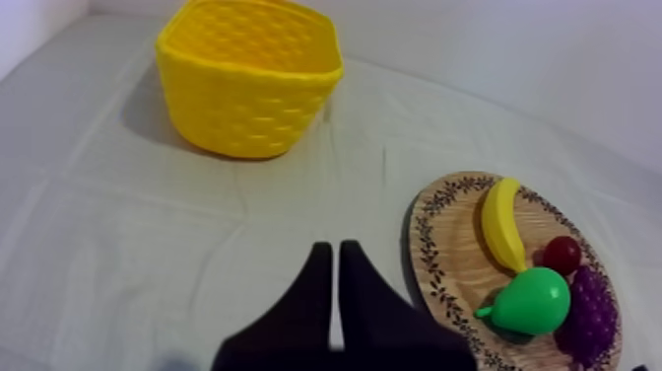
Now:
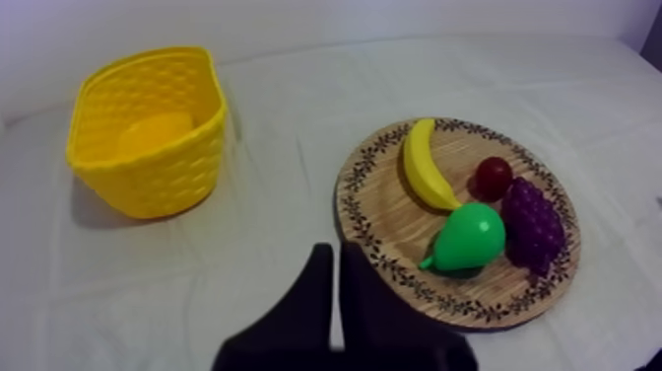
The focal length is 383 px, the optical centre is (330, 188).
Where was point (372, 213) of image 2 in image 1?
[442, 243]
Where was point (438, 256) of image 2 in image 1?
[499, 308]
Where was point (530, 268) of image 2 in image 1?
[573, 357]
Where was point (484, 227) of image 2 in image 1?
[553, 293]
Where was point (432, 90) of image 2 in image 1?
[518, 160]
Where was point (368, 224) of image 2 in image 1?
[436, 252]
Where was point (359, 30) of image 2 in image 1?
[466, 79]
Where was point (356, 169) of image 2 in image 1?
[436, 196]
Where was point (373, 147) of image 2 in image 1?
[457, 184]
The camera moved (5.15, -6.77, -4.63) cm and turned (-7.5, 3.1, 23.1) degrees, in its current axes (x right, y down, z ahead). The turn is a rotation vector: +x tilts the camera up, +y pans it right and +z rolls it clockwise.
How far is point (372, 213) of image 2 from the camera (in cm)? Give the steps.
Match in image 1: (442, 243)
Lens distortion: small
With the camera's turn undone = (442, 243) rotated by (7.5, -3.1, -23.1) degrees = (423, 150)
Parallax in y = 150 − 213 = -63 px
Pixels from centre = 150 − 188 = -38 px
Depth = (focal length × move down − pixels from centre × move ahead) ÷ parallax = (383 × (-6.77) − (-38) × (-4.63)) ÷ (-63) = (-2592.91 − 175.94) ÷ (-63) = -2768.85 ÷ (-63) = 43.9 cm
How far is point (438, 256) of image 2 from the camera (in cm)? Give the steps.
Match in image 1: (499, 308)
Lens distortion: too large to triangulate
Depth ≈ 38.0 cm
